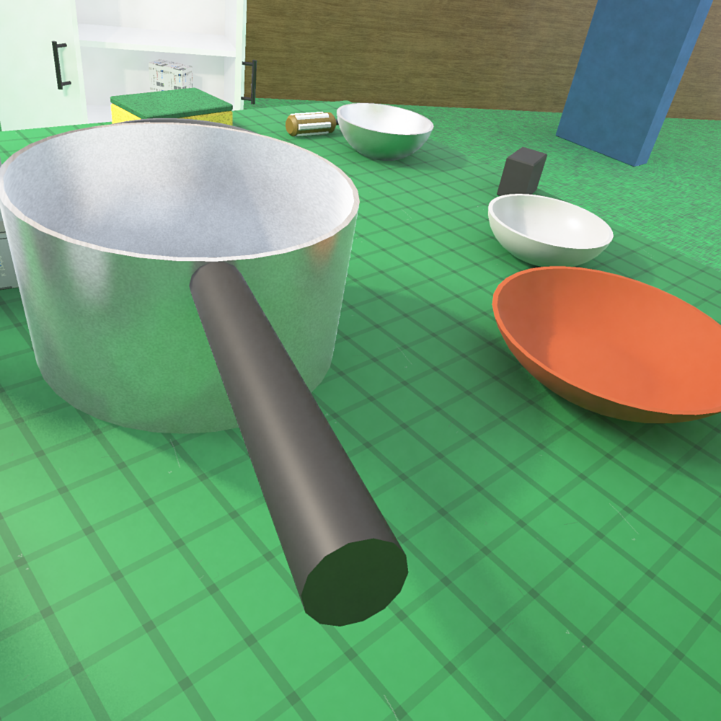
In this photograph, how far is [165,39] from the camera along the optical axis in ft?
5.87

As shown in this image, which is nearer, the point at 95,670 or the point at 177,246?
the point at 95,670

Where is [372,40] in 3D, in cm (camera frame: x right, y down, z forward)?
(5.7, -153.0, 307.7)

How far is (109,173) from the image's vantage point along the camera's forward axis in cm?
37.5

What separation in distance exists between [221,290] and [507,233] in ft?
1.03

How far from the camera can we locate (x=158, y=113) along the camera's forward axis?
594 mm

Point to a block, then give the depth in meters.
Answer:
(522, 172), 0.606 meters

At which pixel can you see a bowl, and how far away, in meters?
[612, 343], 0.426 meters

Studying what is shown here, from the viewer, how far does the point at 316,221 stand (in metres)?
0.39

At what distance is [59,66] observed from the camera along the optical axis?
1.47m

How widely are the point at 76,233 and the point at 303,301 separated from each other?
0.17 meters

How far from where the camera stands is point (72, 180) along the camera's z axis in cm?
35.7

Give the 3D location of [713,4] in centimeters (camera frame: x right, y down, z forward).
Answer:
(195.7, -197.3, 357.4)

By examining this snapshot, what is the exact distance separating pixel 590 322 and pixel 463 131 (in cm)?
288.2

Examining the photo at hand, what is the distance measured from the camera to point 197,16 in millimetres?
1885

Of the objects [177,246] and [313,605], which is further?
[177,246]

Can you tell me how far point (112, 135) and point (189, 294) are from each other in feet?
0.53

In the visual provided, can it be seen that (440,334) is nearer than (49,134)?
Yes

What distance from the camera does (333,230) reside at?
29.4cm
